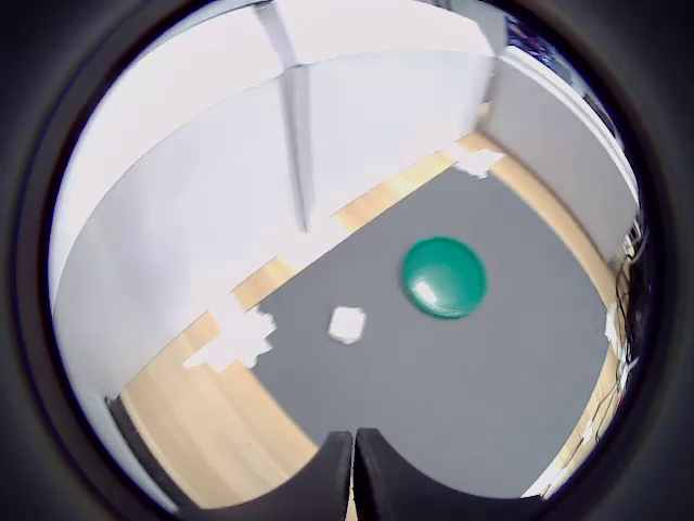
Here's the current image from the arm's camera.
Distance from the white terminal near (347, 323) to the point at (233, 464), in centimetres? 17.7 cm
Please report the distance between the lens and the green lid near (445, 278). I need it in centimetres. 28.1 cm
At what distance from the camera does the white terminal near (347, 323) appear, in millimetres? 251 mm
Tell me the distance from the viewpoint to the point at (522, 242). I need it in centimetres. 31.0 cm
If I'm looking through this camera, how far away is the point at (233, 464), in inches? 7.5 in
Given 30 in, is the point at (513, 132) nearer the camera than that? yep
